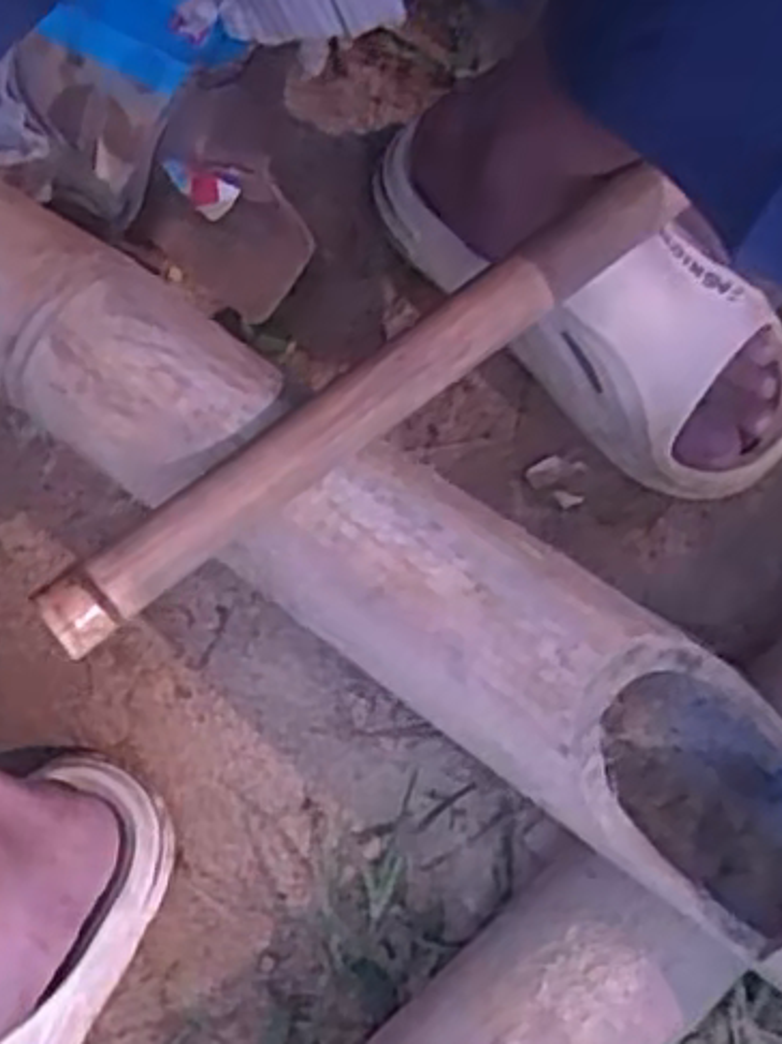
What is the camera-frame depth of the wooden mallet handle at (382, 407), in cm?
55.7
